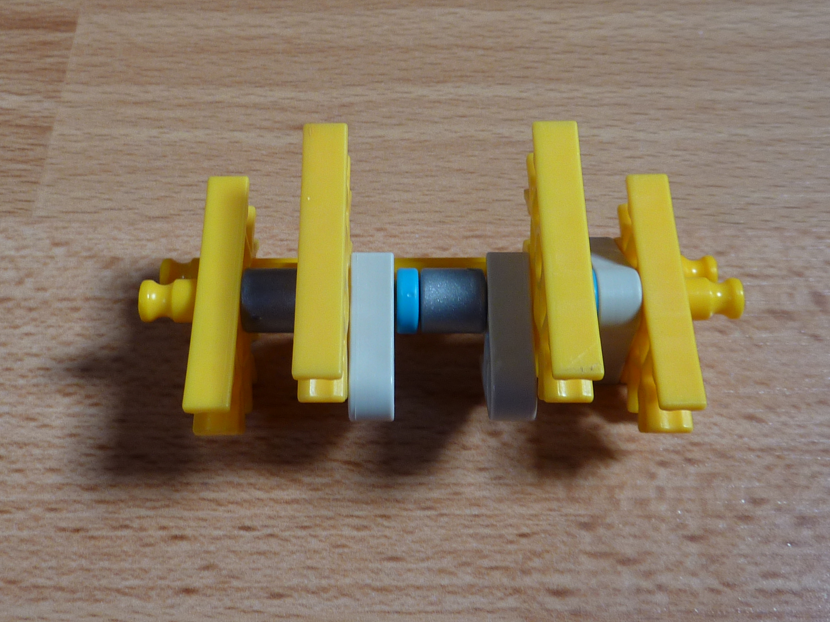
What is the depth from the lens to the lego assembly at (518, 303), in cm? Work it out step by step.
Opposite edges: (138, 288), (743, 288)
True size across the line of sight ≈ 8.6 cm
Size in the image = 743 - 138 = 605 px
Focal length ≈ 1060 px
Distance from the camera = focal length · true size / size in the image = 1060 · 8.6 / 605 = 15.1 cm
